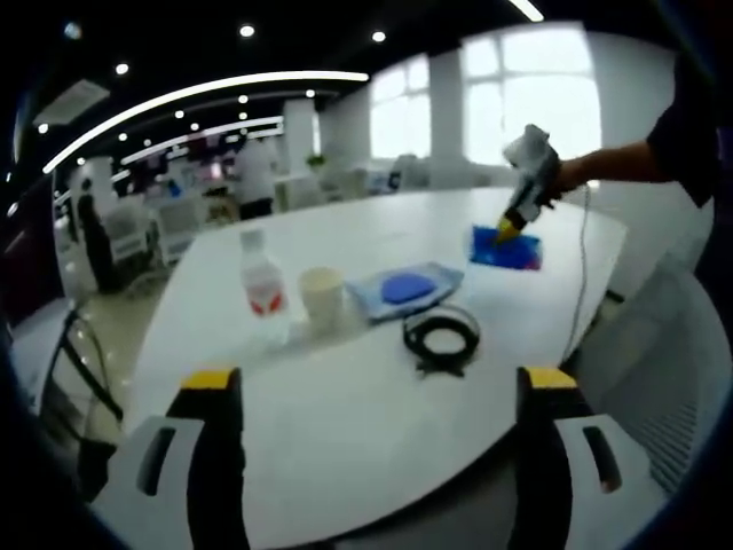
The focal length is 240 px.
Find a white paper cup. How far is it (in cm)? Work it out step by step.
Location: (322, 283)
Edges: (318, 268), (330, 332)
Span in the image = sqrt((330 - 318)^2 + (332 - 268)^2) = 65 px
True span: about 10.2 cm
Depth = focal length * true span / span in the image = 240 * 10.2 / 65 = 37.7 cm
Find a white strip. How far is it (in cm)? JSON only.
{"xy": [286, 75], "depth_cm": 323.3}
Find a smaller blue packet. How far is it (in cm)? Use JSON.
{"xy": [520, 252], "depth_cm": 35.2}
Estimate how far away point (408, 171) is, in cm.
244.8
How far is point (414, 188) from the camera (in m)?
2.475
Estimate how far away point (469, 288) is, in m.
0.461
